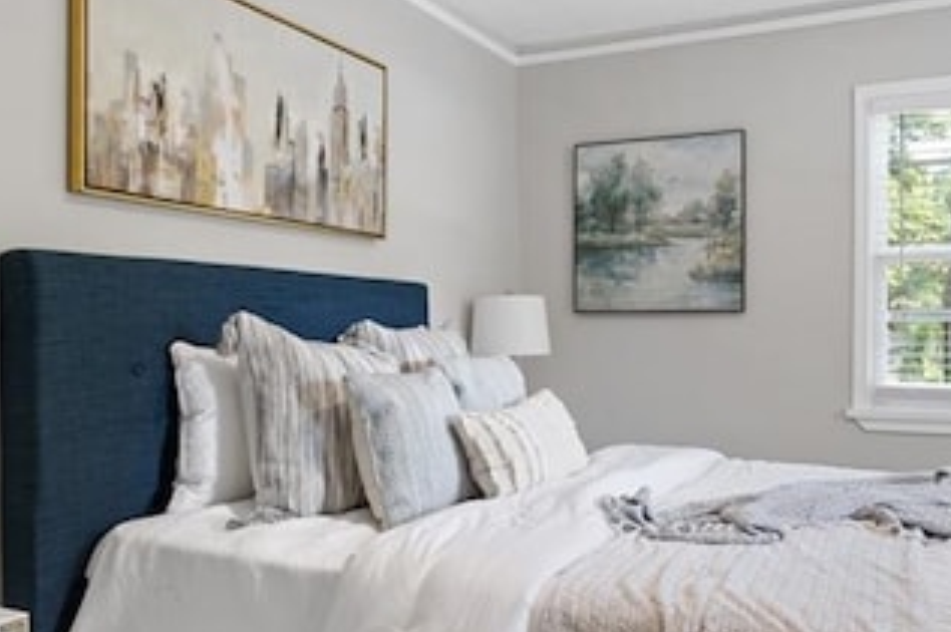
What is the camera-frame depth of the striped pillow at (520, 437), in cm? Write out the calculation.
Opposite edges: (467, 462), (579, 430)
Real size parallel to the image plane ~ 31.7 cm
Size in the image = sqrt((579 - 467)**2 + (462 - 430)**2) = 116 px
Focal length ~ 870 px
Depth = focal length * real size / size in the image = 870 * 31.7 / 116 = 237.8 cm
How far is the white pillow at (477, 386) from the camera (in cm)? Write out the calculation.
Opposite edges: (442, 374), (524, 374)
Real size parallel to the image plane ~ 25.8 cm
Size in the image = 524 - 442 = 82 px
Depth = focal length * real size / size in the image = 870 * 25.8 / 82 = 273.7 cm
